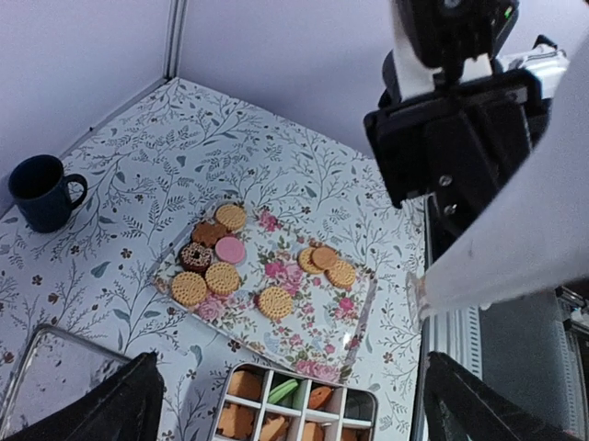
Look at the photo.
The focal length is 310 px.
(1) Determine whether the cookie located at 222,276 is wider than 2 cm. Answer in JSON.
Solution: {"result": true}
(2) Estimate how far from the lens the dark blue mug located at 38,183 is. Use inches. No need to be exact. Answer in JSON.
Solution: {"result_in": 14}
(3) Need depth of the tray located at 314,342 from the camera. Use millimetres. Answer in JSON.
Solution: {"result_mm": 406}
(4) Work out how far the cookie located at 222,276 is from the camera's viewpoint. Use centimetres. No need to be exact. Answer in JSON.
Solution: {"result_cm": 42}
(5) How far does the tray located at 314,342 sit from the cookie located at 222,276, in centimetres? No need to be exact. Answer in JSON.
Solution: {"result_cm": 16}
